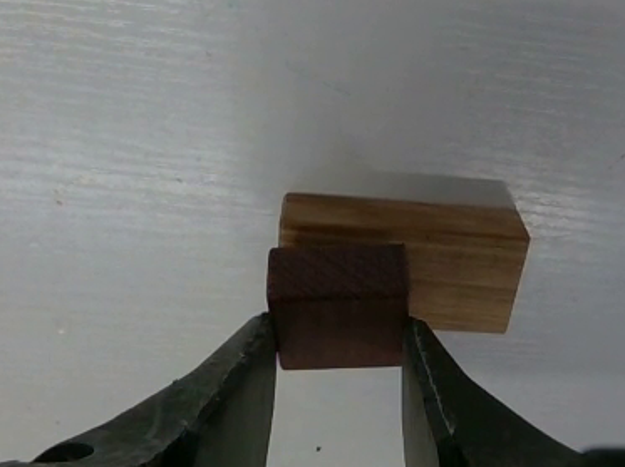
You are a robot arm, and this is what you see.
Suppose something hits the reddish-brown block at pixel x=335, y=297 on the side opposite the tan rectangle. Does the reddish-brown block at pixel x=335, y=297 move left or right in the image?
Right
If you flipped this picture across its vertical axis, on which side of the tan rectangle would the reddish-brown block at pixel x=335, y=297 be: left or right?
Right
